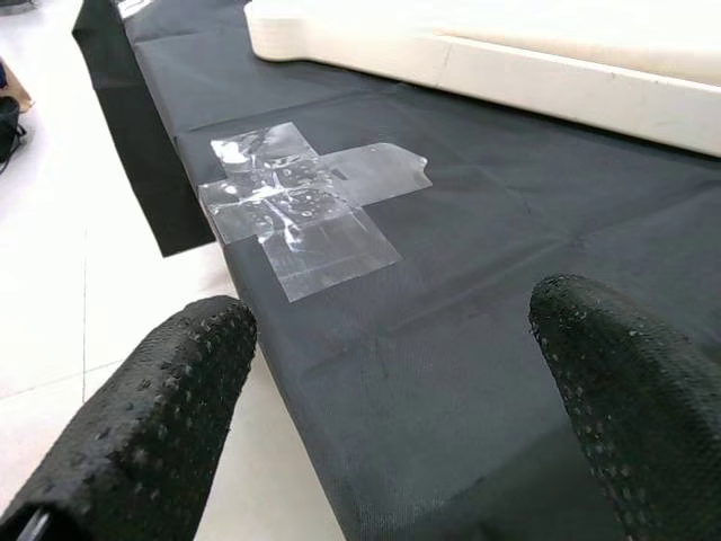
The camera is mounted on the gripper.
camera-to-surface at (388,251) distance (millimeters):
212
larger camera distance the surface at (215,316) or the surface at (68,267):
surface at (68,267)
measured distance the surface at (428,354) to the surface at (388,251) (millimeters):
59
